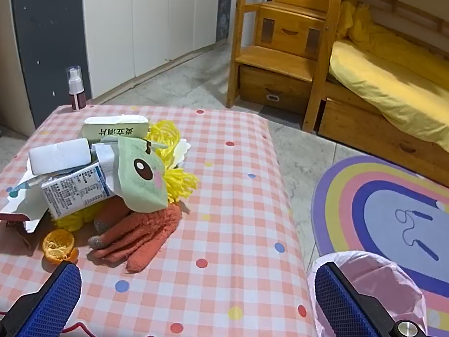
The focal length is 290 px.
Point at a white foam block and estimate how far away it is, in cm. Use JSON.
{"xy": [59, 156], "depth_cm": 28.9}
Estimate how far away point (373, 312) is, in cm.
7.2
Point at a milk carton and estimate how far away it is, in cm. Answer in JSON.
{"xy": [76, 192], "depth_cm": 28.2}
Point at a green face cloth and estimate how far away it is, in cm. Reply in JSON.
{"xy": [143, 170], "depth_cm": 29.1}
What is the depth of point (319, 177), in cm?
111.8
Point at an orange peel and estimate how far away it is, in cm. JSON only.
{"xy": [58, 244], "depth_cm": 29.2}
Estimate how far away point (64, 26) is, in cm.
109.0
